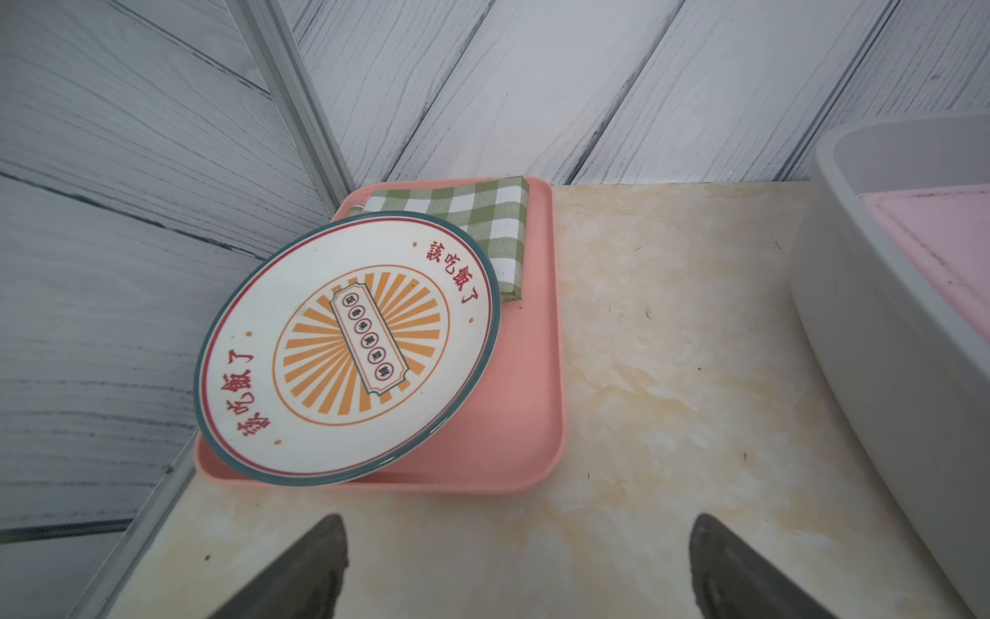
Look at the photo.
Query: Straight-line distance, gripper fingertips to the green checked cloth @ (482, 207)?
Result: 11.0 inches.
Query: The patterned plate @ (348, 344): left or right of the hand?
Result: Left.
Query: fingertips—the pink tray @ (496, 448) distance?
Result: 4.2 inches.
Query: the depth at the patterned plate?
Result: 9.5 inches.
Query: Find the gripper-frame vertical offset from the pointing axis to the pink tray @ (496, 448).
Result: Down: 2.4 inches.
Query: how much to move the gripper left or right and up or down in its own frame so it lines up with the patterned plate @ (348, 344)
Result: Left: 4.3 inches, down: 1.3 inches.
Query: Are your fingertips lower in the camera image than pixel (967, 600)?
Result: No.
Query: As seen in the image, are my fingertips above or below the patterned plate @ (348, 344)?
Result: Below.
